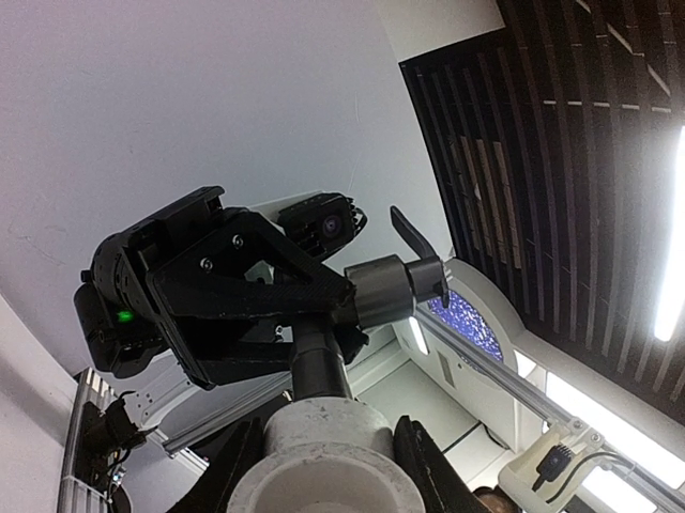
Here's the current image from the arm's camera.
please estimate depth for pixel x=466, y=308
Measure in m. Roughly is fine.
about 3.0 meters
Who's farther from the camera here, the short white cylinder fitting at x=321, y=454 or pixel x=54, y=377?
pixel x=54, y=377
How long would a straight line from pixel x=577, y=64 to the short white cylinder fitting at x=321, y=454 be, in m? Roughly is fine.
about 1.8 meters
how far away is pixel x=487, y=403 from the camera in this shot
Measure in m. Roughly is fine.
about 4.2 meters
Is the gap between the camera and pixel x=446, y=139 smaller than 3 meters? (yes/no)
yes
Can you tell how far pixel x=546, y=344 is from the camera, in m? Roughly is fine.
about 2.4 meters
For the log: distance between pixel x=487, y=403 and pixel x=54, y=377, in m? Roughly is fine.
about 4.8 meters
